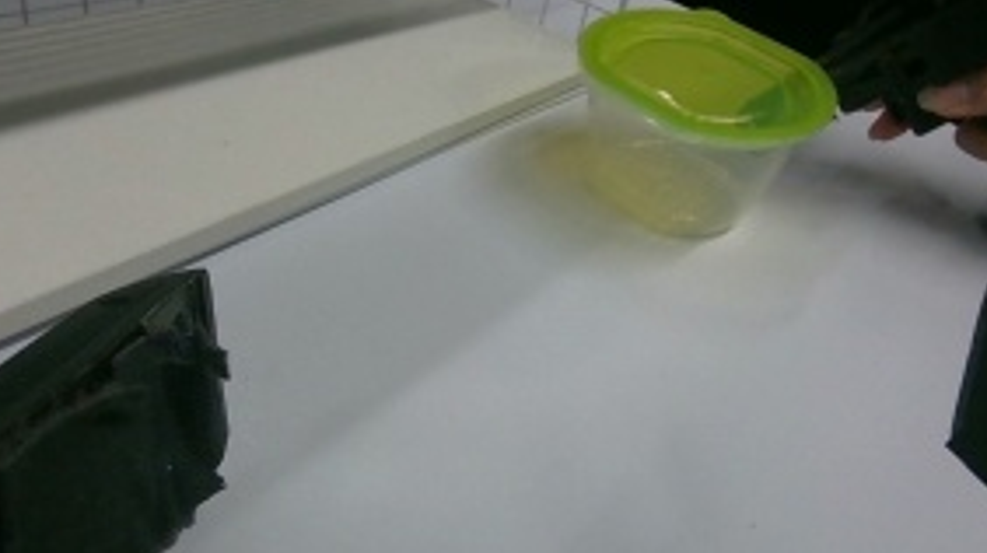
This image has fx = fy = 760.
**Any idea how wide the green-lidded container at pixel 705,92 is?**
Maybe 9.0 centimeters.

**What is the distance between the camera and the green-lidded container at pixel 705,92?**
Around 34.7 centimeters.

